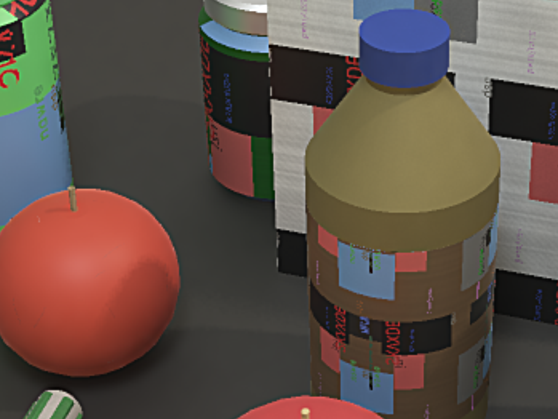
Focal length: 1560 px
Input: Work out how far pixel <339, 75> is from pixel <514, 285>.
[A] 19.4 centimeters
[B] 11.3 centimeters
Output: B
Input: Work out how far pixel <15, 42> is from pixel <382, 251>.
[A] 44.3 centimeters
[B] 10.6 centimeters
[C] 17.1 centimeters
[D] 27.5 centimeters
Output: C
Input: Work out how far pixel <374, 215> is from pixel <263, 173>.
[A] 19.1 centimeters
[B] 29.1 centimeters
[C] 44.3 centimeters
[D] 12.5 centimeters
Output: A
